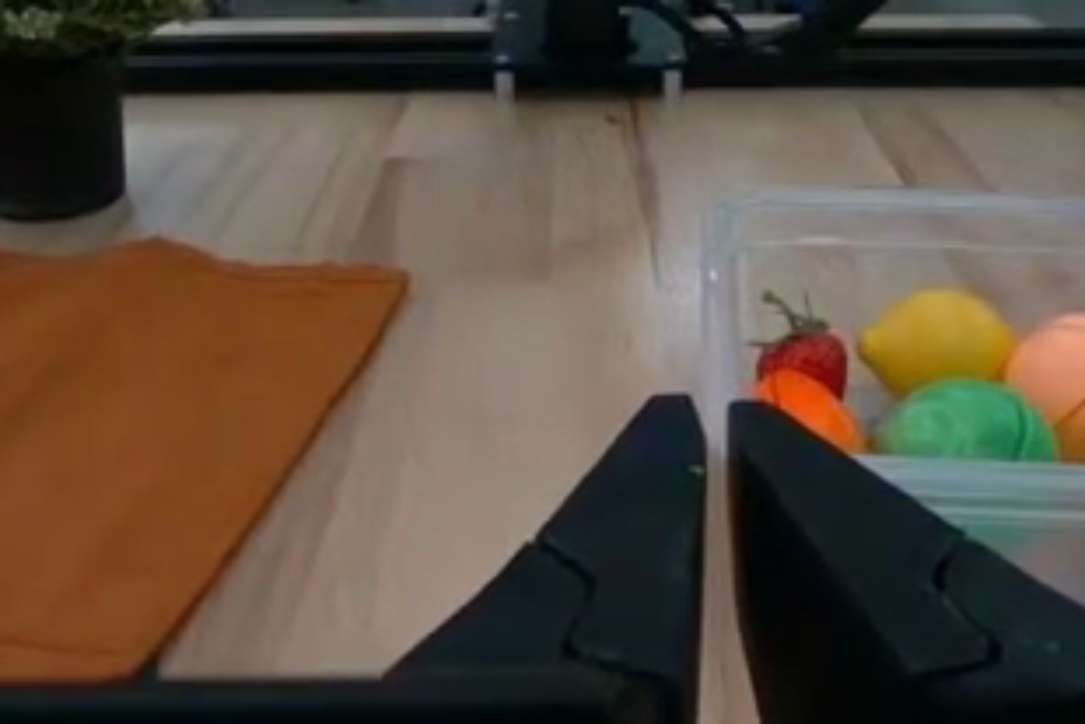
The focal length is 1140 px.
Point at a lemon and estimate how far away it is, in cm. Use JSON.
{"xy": [943, 337], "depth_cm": 37.8}
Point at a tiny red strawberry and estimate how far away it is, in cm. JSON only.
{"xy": [810, 355], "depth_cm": 36.7}
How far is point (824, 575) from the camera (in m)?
0.074
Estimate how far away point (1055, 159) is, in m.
0.637
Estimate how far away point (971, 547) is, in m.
0.074
